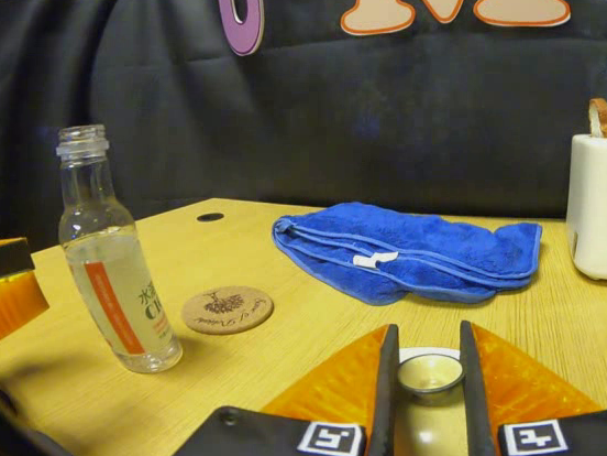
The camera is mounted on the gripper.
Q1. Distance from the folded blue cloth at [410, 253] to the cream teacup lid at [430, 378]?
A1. About 32 centimeters.

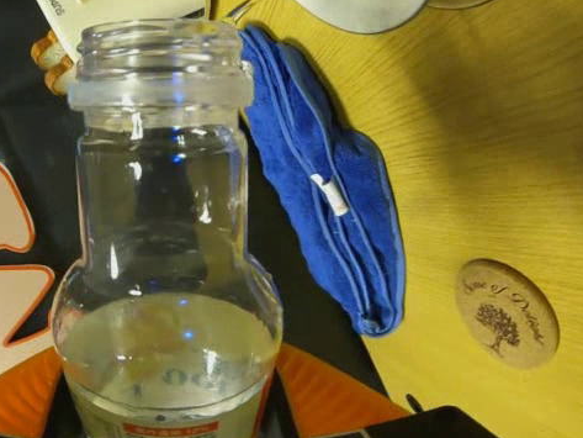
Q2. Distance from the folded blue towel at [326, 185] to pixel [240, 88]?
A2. About 19 centimeters.

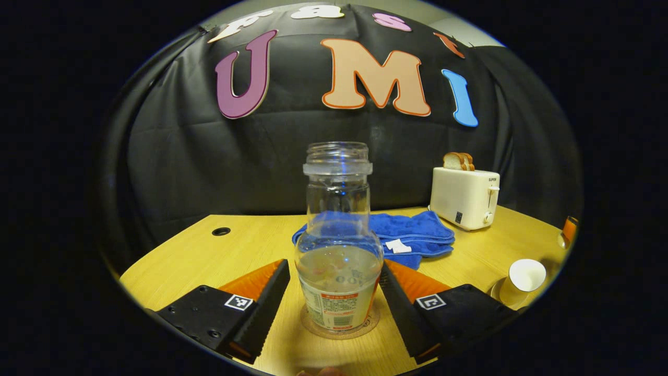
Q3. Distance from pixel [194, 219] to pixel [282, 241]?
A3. About 41 centimeters.

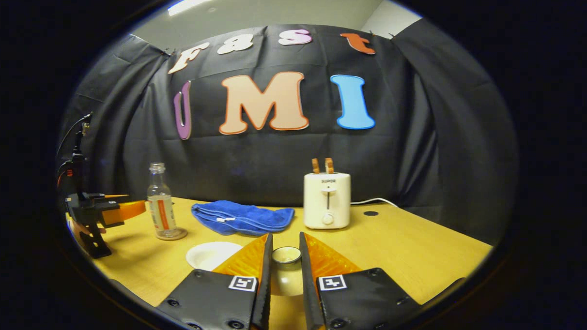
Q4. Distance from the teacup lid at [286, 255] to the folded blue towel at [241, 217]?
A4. About 40 centimeters.

